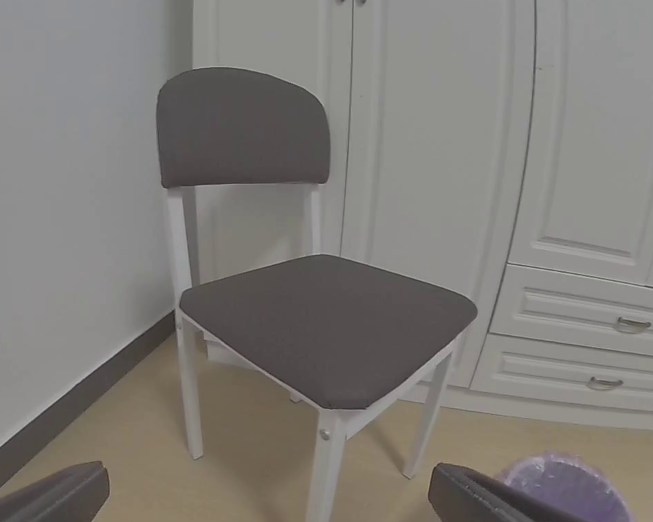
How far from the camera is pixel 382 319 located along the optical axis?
19.76 inches

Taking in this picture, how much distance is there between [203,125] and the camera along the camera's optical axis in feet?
1.75

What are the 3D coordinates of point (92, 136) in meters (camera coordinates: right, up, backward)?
(-0.571, 0.328, -0.752)

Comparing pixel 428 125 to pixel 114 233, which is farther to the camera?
pixel 114 233

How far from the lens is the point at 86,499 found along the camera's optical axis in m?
0.07

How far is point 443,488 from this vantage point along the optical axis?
8.6 centimetres

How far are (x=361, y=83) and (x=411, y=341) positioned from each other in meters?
0.59

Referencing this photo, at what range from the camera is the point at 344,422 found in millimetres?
370

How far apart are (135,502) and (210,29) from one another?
3.627 feet

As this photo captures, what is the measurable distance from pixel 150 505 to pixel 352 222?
777mm

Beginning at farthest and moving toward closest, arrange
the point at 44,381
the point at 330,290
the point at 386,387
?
the point at 44,381, the point at 330,290, the point at 386,387

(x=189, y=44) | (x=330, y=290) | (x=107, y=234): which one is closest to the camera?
(x=330, y=290)

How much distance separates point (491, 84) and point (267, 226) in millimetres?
614

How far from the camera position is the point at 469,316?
0.56 meters

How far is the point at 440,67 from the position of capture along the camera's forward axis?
72.8cm

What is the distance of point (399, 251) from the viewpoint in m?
0.86

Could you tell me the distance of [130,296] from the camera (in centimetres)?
96.3

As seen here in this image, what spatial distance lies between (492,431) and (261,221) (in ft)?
2.76

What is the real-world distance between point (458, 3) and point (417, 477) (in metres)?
1.05

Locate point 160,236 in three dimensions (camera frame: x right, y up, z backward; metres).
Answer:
(-0.540, 0.088, -1.088)

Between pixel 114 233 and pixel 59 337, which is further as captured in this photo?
pixel 114 233

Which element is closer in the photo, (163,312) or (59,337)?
(59,337)

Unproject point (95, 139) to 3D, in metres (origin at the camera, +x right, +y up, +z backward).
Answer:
(-0.569, 0.322, -0.765)
